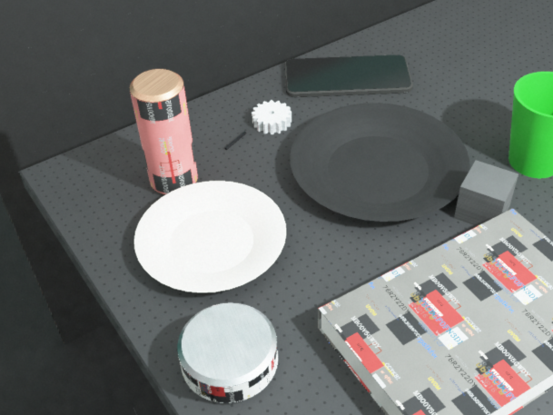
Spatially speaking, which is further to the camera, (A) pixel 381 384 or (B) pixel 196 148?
(B) pixel 196 148

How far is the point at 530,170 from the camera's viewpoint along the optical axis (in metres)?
0.784

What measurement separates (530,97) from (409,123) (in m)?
0.139

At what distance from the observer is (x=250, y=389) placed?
59.8 cm

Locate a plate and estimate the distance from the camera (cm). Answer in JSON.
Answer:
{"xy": [210, 236], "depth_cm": 74.0}

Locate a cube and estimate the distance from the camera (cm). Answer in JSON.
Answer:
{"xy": [485, 193], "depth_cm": 71.1}

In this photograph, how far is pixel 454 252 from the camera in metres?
0.678

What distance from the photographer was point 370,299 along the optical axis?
25.30 inches

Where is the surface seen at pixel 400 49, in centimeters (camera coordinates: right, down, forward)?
(17.0, -21.6, 97.9)

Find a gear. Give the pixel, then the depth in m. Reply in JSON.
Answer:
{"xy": [271, 117], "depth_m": 0.859}

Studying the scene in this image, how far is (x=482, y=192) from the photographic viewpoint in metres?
0.713

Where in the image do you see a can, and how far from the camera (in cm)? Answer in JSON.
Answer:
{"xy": [228, 352], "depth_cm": 60.3}

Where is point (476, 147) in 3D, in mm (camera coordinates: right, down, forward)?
(232, -70, 831)

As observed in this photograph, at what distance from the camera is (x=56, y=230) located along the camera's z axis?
0.762m

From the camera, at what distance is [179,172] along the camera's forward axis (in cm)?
76.7

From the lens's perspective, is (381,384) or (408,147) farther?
(408,147)

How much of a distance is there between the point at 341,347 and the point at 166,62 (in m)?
0.649

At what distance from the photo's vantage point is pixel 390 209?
2.462ft

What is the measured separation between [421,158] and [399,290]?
218 mm

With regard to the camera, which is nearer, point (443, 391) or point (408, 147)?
point (443, 391)

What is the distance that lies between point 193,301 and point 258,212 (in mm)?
123
